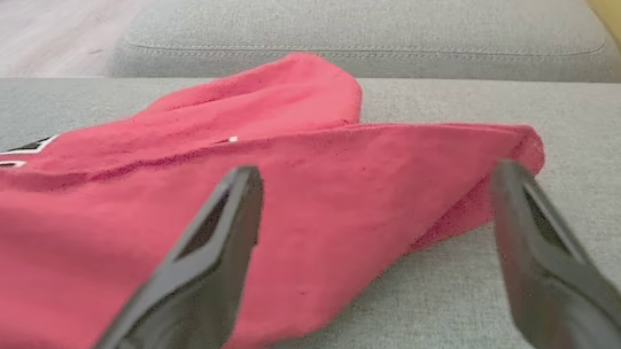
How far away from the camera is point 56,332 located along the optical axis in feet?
0.61

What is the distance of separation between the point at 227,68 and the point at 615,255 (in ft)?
1.38

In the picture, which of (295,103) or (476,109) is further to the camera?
(476,109)

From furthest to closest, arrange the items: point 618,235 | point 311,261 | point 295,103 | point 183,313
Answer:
point 295,103, point 618,235, point 311,261, point 183,313

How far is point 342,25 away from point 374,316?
1.333 feet

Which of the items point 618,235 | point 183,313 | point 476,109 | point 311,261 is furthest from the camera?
point 476,109

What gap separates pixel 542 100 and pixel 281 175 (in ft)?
0.76

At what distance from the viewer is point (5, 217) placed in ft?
0.65

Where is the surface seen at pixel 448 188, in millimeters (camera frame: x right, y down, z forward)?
(53, 6, 215)

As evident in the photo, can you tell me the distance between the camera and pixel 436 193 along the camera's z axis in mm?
214

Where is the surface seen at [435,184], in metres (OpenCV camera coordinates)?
(0.048, 0.004, 0.213)

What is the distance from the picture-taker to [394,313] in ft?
0.68

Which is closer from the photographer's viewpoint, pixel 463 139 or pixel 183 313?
pixel 183 313

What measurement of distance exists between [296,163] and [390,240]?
0.04m

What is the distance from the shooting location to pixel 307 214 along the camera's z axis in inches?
8.05

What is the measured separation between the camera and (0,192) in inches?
8.13

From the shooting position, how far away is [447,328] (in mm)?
201

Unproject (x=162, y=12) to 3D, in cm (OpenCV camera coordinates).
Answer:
(-15.7, -17.4, 61.5)

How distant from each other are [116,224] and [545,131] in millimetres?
236

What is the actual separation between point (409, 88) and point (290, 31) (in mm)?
214

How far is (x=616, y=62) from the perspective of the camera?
0.54 metres

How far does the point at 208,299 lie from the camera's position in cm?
8.9
